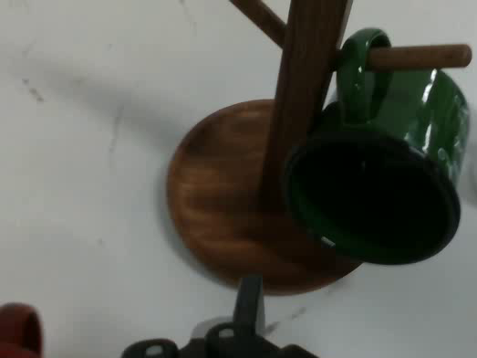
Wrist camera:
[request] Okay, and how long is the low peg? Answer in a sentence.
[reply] Along its longest axis, the low peg measures 4.4 cm.
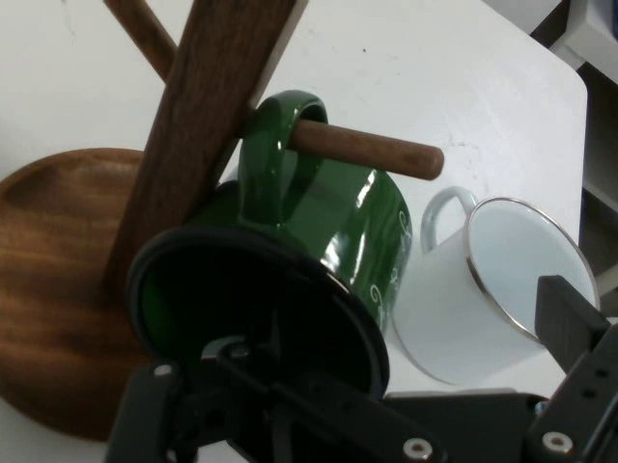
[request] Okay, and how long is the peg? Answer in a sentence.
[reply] Along its longest axis, the peg measures 4.3 cm.
